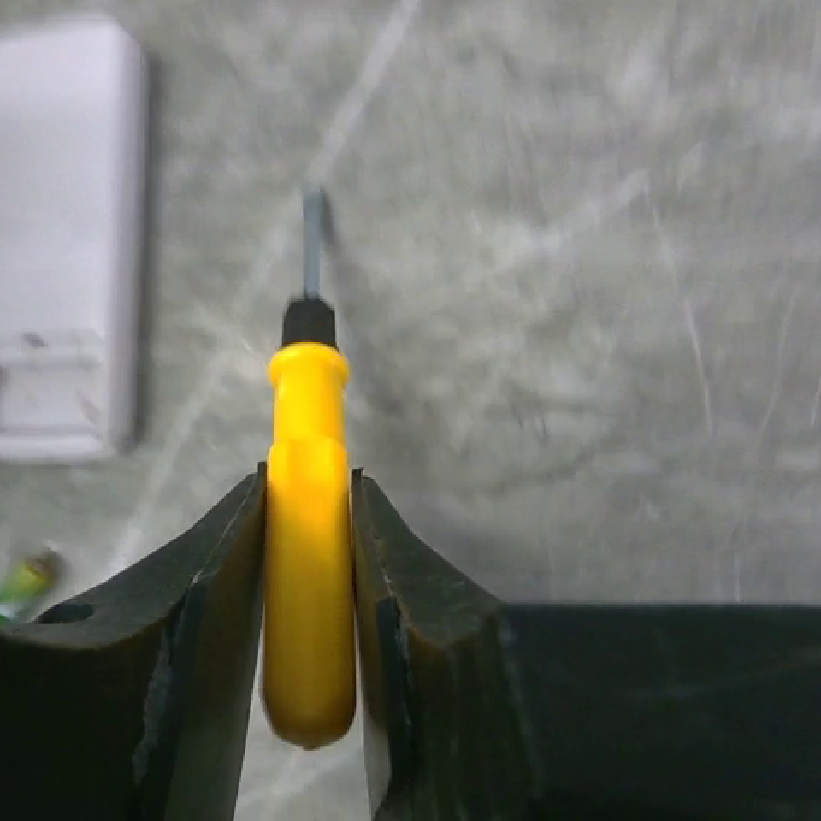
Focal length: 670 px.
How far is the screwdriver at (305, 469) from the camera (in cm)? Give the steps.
Actual size ≈ 1.6 cm
Edges: (267, 469), (348, 469)
Size in pixels = 348 - 267 = 81 px
Depth = focal length * actual size / size in pixels = 670 * 1.6 / 81 = 13.2 cm
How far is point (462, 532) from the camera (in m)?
0.18
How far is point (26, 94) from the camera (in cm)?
20.4
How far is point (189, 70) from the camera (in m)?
0.21
